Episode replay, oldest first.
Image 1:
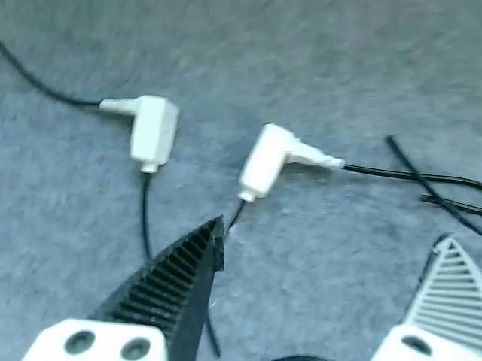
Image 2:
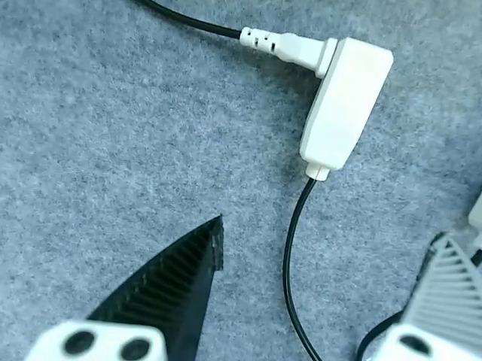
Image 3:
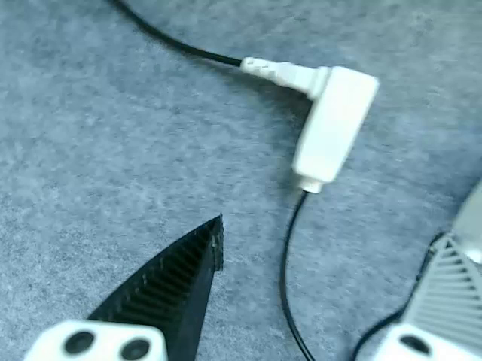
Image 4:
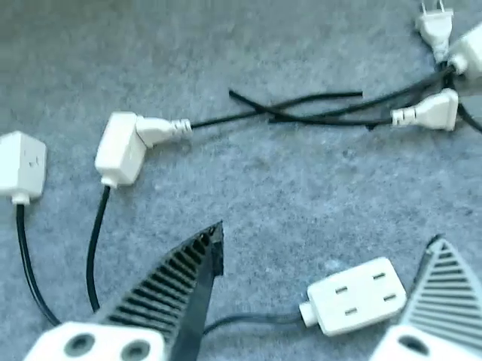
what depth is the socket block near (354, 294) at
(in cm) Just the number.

18.1

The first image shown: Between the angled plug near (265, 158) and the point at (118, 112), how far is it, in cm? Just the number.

13.4

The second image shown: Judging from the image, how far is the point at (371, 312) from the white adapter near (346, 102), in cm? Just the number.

11.6

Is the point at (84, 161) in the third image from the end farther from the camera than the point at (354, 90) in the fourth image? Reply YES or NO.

NO

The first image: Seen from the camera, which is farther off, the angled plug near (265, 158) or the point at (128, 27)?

point at (128, 27)

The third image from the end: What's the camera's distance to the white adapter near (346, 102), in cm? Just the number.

12.8

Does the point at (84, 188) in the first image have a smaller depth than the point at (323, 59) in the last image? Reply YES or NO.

NO

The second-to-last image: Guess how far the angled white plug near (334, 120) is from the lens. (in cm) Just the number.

14.4

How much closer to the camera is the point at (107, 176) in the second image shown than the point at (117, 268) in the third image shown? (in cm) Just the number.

2.8

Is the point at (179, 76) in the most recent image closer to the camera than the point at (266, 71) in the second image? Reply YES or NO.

NO

